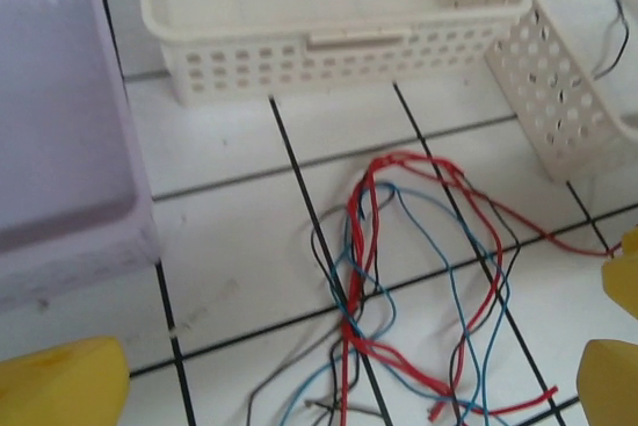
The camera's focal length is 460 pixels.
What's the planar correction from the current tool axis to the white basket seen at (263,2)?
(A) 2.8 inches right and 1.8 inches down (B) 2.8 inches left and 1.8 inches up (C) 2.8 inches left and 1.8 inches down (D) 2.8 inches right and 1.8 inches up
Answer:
(B)
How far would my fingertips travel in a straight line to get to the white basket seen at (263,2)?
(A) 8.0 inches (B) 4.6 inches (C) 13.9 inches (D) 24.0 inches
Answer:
(C)
